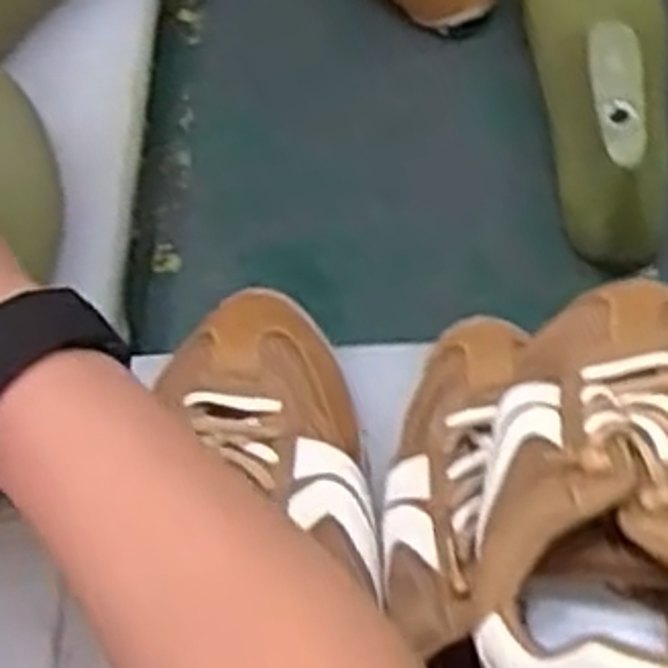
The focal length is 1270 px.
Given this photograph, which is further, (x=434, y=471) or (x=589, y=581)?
(x=434, y=471)

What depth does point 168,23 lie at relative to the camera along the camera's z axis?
0.797 meters

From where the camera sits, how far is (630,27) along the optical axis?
0.661 m

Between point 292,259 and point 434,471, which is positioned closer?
point 434,471

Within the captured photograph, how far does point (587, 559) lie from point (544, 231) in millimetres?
284

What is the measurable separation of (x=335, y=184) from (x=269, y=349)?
7.17 inches

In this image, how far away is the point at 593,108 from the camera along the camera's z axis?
64.1 cm

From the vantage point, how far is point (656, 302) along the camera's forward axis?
0.533 meters

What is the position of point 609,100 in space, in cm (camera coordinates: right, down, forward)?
(14.0, -11.9, 63.3)

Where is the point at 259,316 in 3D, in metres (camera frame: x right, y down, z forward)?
(-0.034, -0.008, 0.602)

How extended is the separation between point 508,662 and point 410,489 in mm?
142

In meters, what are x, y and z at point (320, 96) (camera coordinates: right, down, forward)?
(-0.007, -0.144, 0.775)

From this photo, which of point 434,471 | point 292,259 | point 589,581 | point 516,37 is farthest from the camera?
point 516,37

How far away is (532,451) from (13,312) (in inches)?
7.42

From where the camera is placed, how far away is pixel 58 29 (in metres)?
0.725

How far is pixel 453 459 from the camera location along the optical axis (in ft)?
1.787

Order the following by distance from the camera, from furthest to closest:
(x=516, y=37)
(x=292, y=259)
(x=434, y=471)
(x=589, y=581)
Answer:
1. (x=516, y=37)
2. (x=292, y=259)
3. (x=434, y=471)
4. (x=589, y=581)

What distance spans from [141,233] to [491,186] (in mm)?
196

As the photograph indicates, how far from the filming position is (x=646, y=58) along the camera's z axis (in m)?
0.650

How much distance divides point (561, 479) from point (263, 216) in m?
0.335

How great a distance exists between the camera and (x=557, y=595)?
453 millimetres

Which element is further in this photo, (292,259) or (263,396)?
(292,259)

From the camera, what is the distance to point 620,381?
1.634ft
